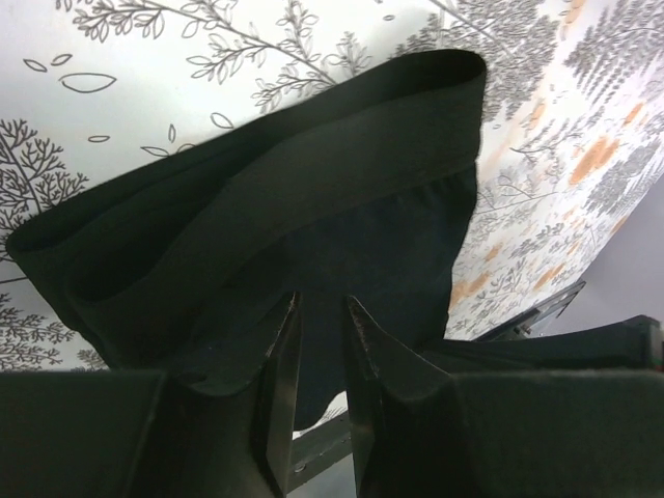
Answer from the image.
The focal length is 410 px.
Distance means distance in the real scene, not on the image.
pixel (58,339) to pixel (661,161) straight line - 698 mm.
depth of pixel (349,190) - 147 mm.
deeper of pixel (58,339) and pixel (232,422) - Pixel (58,339).
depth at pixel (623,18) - 233 mm.
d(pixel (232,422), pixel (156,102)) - 89 mm.
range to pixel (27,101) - 89 mm.
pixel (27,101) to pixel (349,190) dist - 95 mm.
